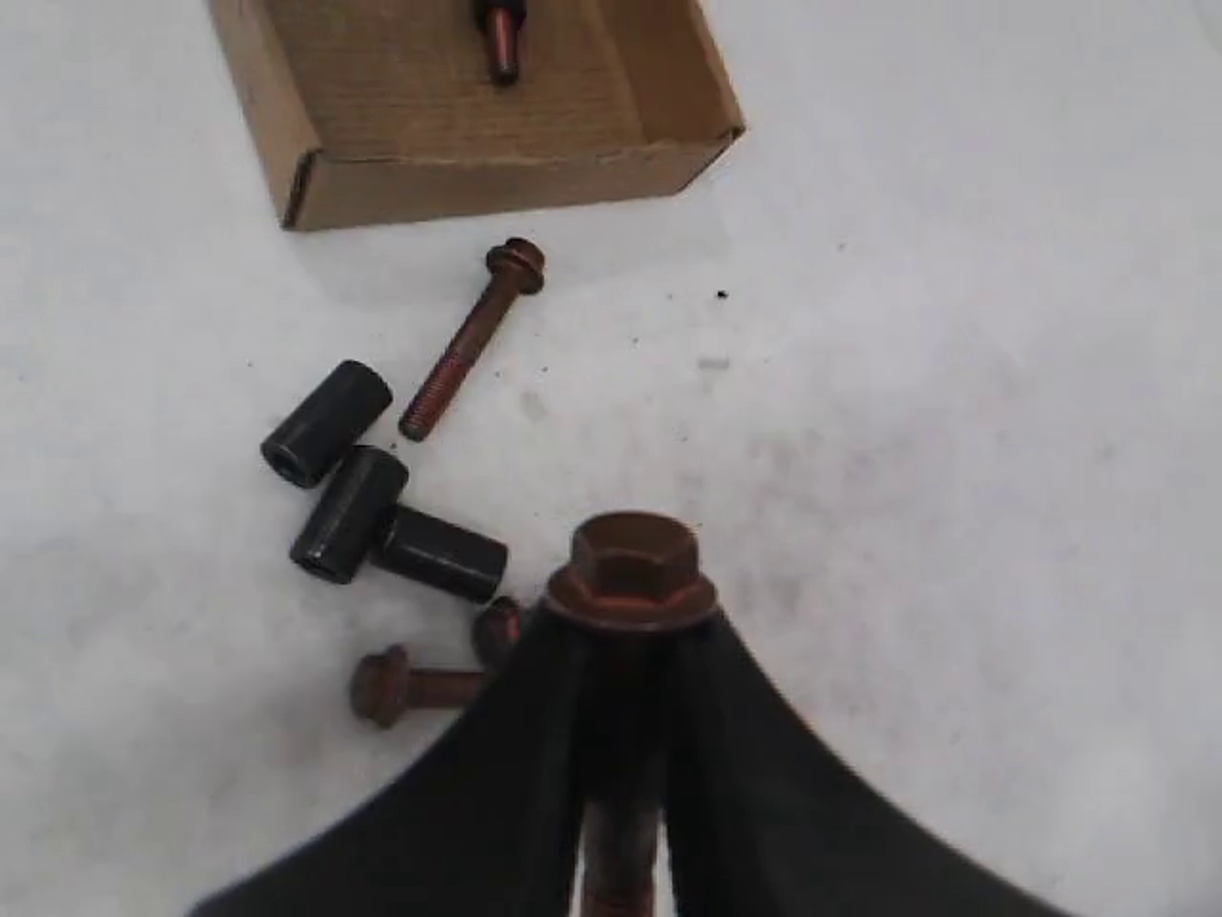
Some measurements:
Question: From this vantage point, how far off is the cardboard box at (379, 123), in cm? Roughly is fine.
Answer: approx. 29 cm

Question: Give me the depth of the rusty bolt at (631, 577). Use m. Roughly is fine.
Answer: approx. 0.11 m

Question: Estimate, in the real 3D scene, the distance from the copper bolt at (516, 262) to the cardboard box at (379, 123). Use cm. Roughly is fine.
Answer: approx. 6 cm

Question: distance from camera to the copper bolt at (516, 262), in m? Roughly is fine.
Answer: approx. 0.28 m

